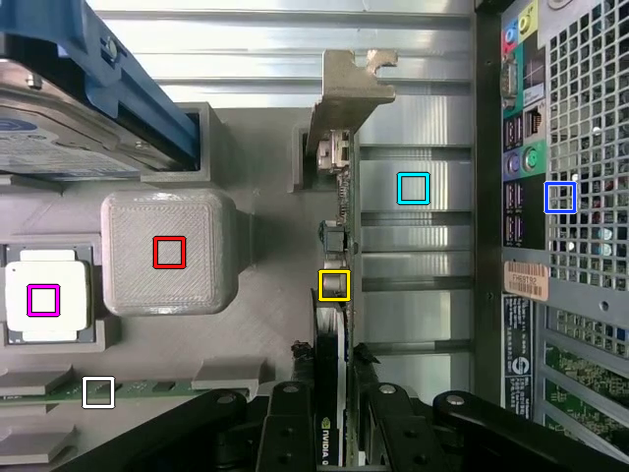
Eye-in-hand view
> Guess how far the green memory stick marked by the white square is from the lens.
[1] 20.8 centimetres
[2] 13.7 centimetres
1
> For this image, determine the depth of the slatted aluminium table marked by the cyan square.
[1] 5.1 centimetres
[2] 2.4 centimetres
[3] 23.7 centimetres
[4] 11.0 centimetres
3
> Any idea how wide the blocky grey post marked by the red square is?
3.0 centimetres.
